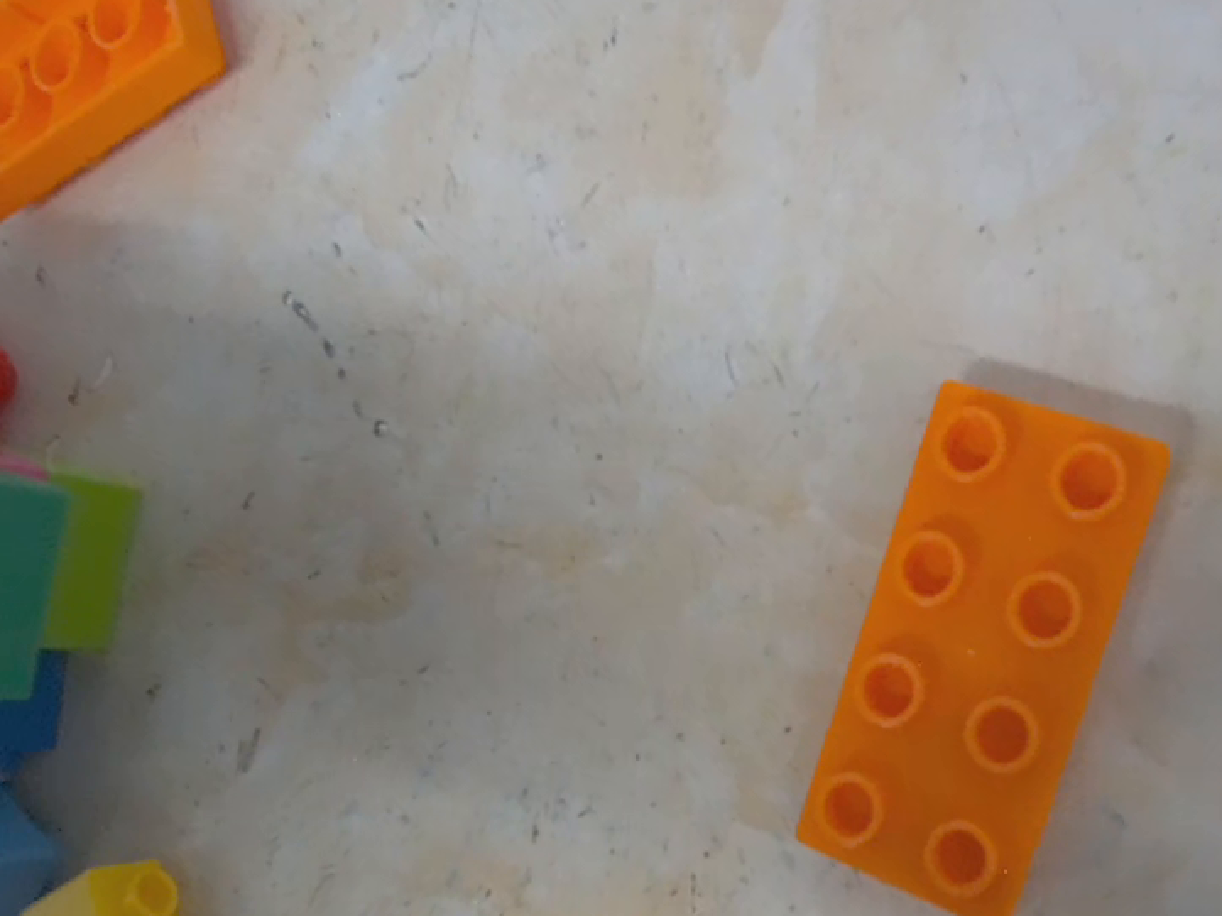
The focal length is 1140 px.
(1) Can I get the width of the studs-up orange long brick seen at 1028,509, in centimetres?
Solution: Roughly 3.0 cm
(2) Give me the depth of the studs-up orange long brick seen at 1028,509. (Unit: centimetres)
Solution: Roughly 14.7 cm
